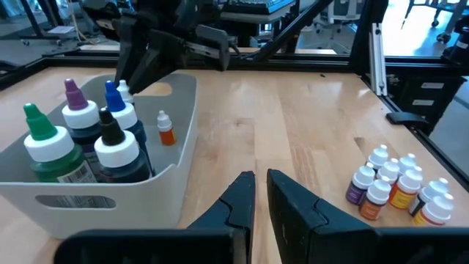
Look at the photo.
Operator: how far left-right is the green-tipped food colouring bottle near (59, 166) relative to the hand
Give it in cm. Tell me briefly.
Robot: Estimate: 14.4 cm left.
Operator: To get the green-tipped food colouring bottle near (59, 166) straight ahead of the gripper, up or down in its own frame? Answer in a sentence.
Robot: Move down.
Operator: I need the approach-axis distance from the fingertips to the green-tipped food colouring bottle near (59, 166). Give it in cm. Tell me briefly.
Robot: 6.1 cm along the approach axis.
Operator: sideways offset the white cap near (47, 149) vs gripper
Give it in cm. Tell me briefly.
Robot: Looks like 14.6 cm left.
